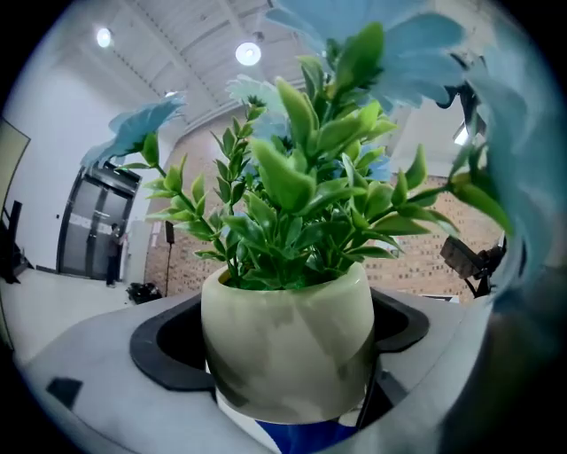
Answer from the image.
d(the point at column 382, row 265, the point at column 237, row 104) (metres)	5.2
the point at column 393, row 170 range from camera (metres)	1.5
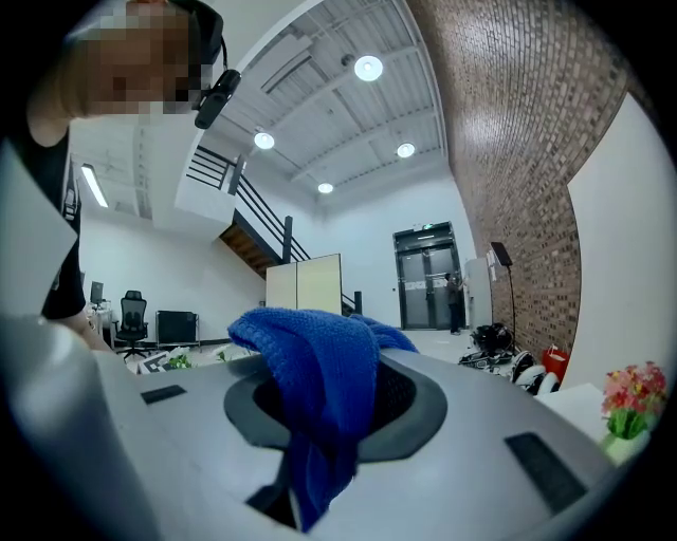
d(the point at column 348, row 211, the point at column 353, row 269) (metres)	2.5
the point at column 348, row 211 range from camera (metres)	6.4
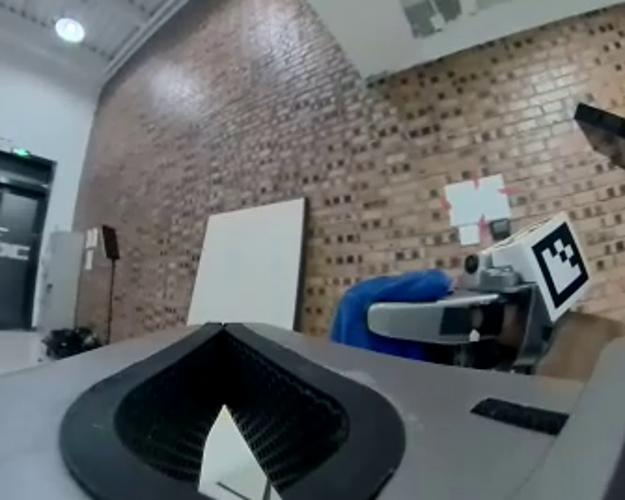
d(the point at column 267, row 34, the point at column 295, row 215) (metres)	1.9
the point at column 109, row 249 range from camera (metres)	2.6
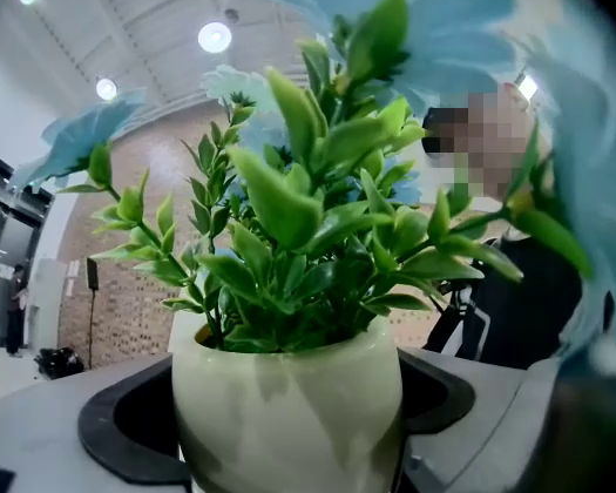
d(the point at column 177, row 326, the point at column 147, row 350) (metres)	0.7
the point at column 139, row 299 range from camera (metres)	1.5
